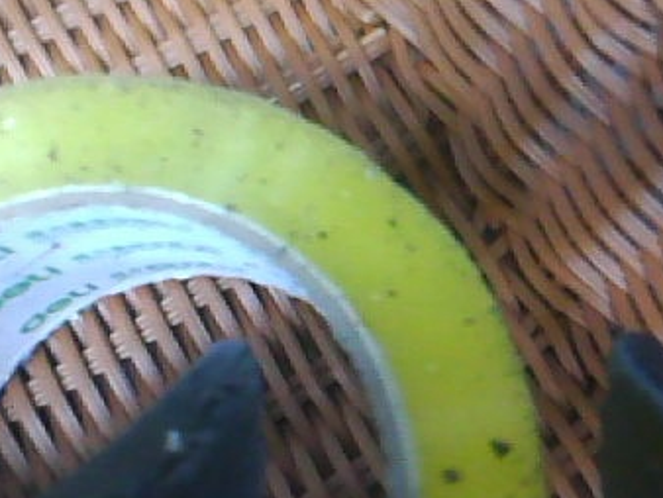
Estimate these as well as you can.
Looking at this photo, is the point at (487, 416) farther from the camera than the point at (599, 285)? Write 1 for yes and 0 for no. 0
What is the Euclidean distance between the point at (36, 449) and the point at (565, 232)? approximately 3.8 inches
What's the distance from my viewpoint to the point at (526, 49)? approximately 5.8 inches
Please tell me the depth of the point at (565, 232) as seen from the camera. approximately 6.2 inches
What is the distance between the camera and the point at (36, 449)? approximately 6.8 inches
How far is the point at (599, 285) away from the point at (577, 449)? approximately 1.2 inches
